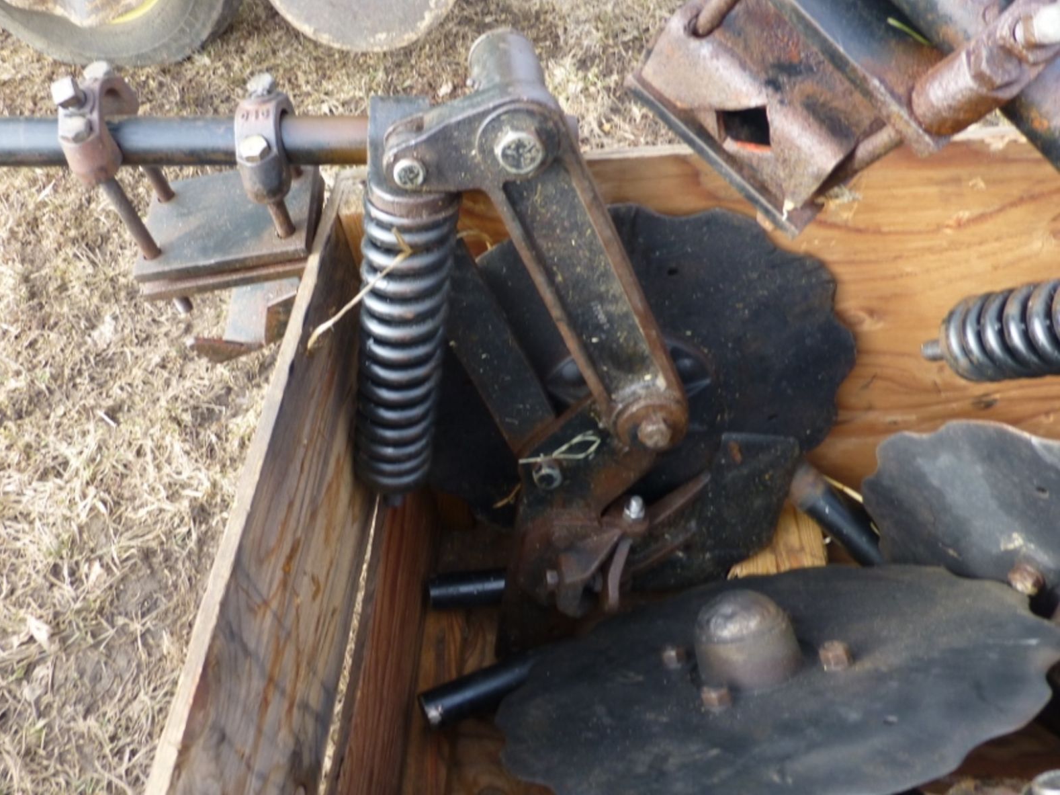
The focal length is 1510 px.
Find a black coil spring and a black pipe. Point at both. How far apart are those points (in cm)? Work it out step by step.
Black coil spring: pixel (402, 343), depth ≈ 133.3 cm
Black pipe: pixel (48, 151), depth ≈ 130.8 cm
Gap in the image plane ≈ 34.9 cm
Depth gap = 133.3 − 130.8 = 2.5 cm
Distance = √(gap in the image plane² + depth gap²) = √(34.9² + 2.5²) = 35.0 cm
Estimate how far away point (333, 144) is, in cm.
129.1
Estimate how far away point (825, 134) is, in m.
1.243
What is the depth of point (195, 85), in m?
2.619
